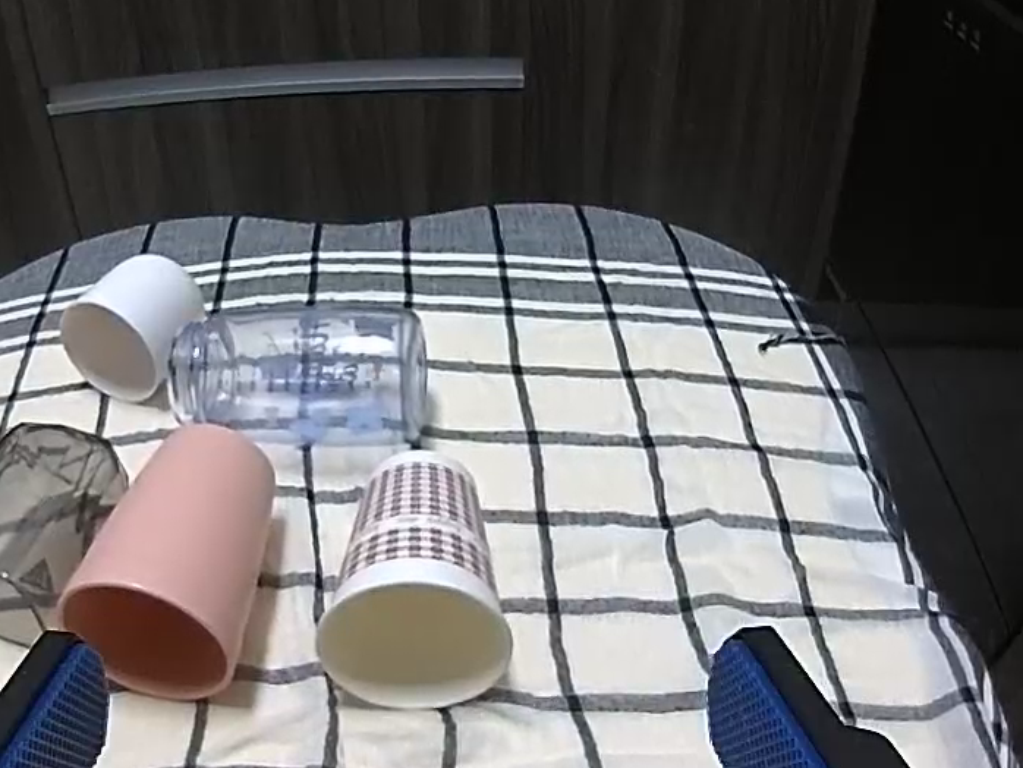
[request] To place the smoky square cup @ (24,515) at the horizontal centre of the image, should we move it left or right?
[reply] right
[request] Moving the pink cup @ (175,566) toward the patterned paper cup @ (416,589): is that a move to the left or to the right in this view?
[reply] right
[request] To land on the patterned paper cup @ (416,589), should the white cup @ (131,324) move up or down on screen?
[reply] down
